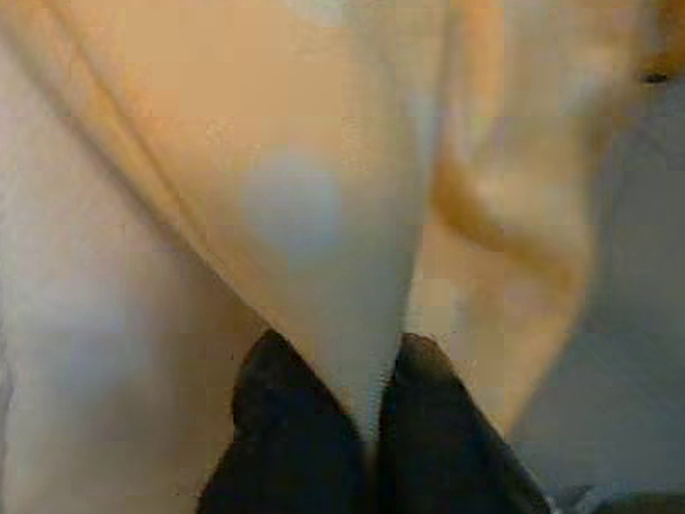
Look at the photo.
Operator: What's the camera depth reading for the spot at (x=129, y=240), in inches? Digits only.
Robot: 3.6
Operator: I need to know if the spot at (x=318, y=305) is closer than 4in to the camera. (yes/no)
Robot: yes
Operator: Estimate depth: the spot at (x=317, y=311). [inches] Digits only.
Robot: 2.7
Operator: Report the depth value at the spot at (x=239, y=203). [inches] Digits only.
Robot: 2.7
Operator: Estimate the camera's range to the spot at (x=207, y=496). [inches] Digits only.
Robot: 2.5
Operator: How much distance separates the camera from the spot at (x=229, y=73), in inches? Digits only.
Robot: 2.8
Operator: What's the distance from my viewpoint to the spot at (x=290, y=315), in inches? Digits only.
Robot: 2.7
